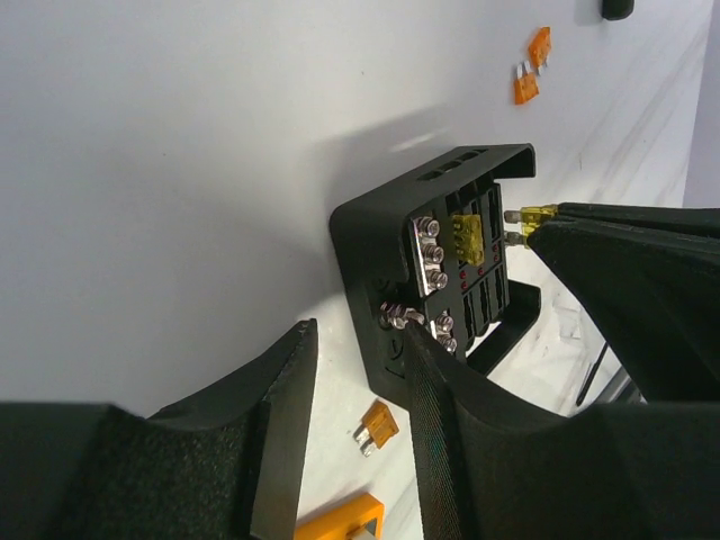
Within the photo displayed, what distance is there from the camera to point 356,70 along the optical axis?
0.148 metres

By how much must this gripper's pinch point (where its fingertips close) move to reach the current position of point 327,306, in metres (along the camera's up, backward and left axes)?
(0.005, -0.009, 0.005)

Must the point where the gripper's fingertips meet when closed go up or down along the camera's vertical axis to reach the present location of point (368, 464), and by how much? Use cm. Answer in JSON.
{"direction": "down", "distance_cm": 6.6}

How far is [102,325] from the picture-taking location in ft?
0.352

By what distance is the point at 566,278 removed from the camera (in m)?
0.147

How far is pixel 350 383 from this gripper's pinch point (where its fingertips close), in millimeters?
36

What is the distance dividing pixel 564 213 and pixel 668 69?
0.381 m

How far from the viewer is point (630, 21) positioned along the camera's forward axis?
32.0 centimetres

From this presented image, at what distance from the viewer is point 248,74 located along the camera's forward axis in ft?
0.400

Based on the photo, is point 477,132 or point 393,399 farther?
point 477,132

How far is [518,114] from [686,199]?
1.568 ft

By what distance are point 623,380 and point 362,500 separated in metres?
0.428

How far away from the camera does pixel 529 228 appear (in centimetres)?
15.4

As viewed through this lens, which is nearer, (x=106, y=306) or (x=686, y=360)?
(x=106, y=306)

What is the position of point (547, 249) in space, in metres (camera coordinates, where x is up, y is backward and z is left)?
(0.008, -0.146, -0.062)

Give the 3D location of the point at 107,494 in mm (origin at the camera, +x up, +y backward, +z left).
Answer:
(-19, -38, 22)

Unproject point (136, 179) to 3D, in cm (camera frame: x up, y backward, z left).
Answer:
(2.3, -10.7, 5.4)

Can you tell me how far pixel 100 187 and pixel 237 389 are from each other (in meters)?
0.058

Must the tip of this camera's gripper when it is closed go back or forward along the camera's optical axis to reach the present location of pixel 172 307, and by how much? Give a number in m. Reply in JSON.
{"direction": "back", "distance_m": 0.031}

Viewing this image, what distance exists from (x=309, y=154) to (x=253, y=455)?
9.7 cm

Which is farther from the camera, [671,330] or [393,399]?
[393,399]

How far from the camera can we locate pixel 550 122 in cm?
25.6

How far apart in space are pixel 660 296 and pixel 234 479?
0.126 meters

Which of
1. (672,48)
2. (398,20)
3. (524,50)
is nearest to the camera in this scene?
(398,20)

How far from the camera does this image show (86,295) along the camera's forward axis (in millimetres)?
104

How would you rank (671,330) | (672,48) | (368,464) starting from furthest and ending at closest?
(672,48) → (368,464) → (671,330)

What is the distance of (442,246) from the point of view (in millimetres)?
156
